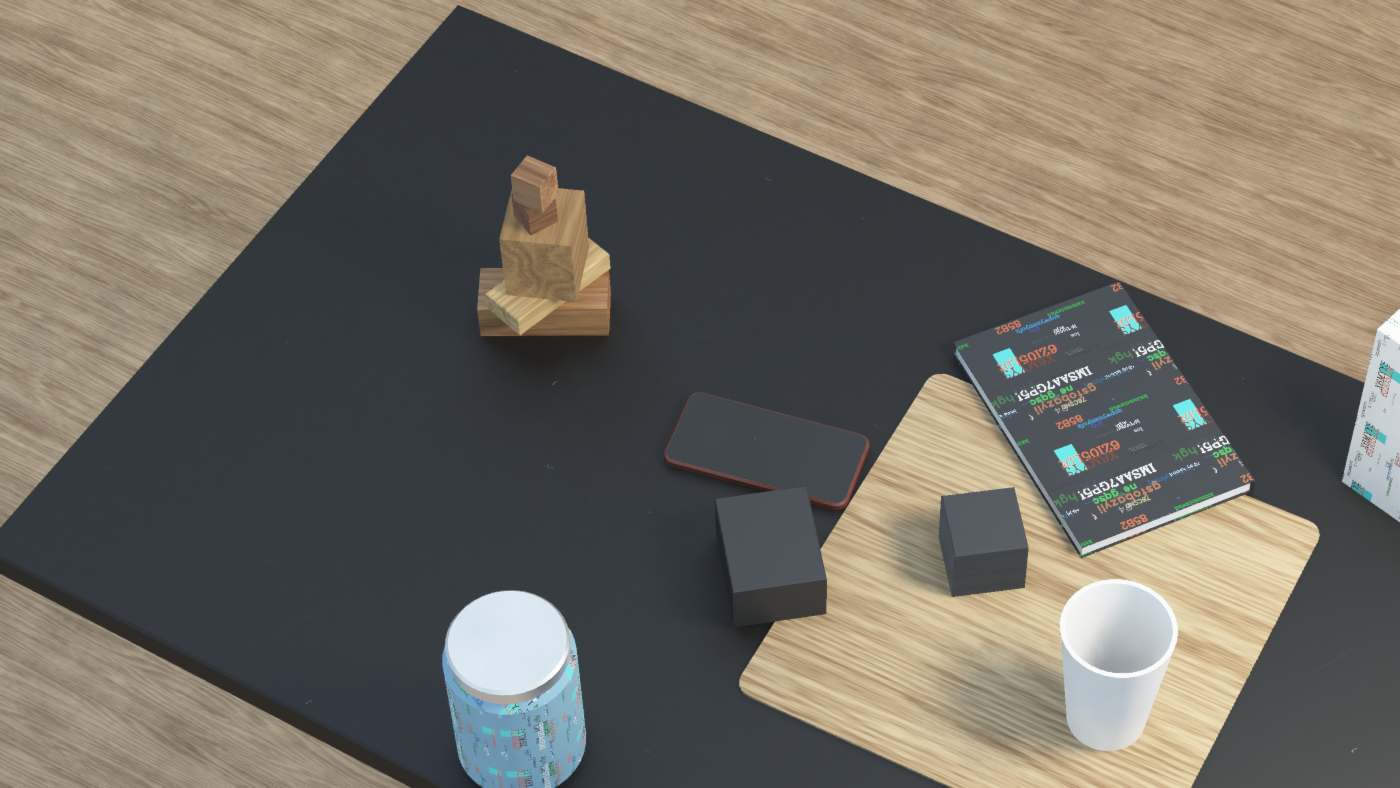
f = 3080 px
1. For this image, determine the depth of the book near (1102,419). (Unit: feet) Answer in a sentence.
The camera is 7.4 feet from the book near (1102,419).
2. Estimate how far from the lens the box near (770,556) is. (Unit: feet) Tell me briefly.
7.0 feet, roughly.
3. Please determine how far apart point (855,470) and the jar near (514,691) are. (Unit: feet) Tell me briefly.
About 1.2 feet, straight-line.
4. Quick one: depth of point (855,470) in feet? Tell me briefly.
About 7.3 feet from the camera.
5. how far away is the jar near (514,691) from the camera in this shot
(Unit: feet) Tell me briefly.
Maybe 6.5 feet.
6. Measure the book near (1102,419) to the block near (534,184), straight line. (Unit: feet) Tell me briefly.
Straight line: 1.5 feet.
7. What's the camera depth reading for the block near (534,184) in feet? Answer in a sentence.
That's 7.2 feet.
